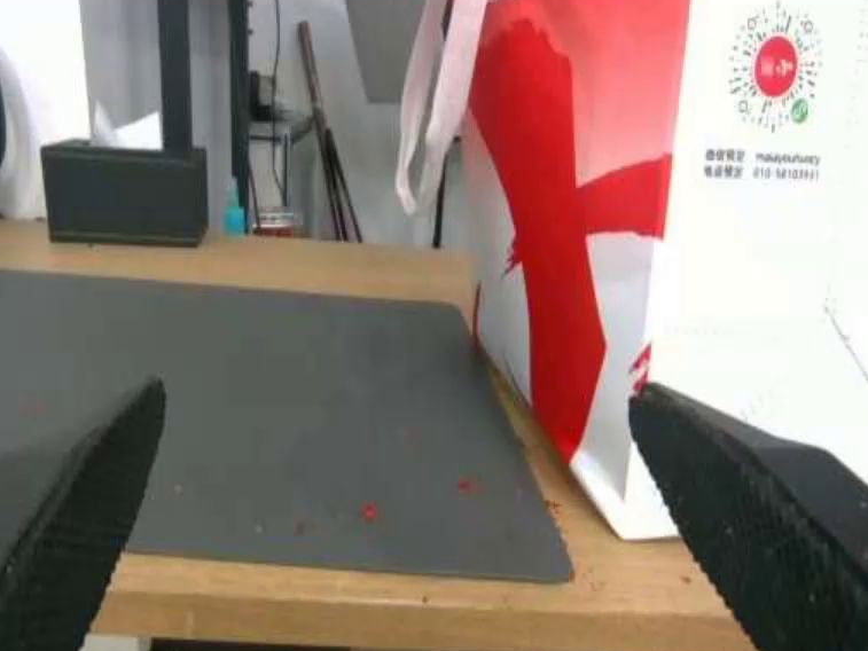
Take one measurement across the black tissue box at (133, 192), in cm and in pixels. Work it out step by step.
Actual size: about 21.2 cm
Edges: (44, 190), (206, 195)
Size in the image = sqrt((206 - 44)^2 + (195 - 190)^2) = 162 px
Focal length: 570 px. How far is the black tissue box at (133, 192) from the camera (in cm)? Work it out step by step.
Distance = focal length * actual size / size in the image = 570 * 21.2 / 162 = 74.6 cm
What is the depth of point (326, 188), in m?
2.737
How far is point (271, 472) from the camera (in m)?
0.353
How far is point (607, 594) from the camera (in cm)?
28.3
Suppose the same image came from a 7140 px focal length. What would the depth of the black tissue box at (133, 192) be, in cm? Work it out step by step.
Distance = focal length * actual size / size in the image = 7140 * 21.2 / 162 = 934.4 cm
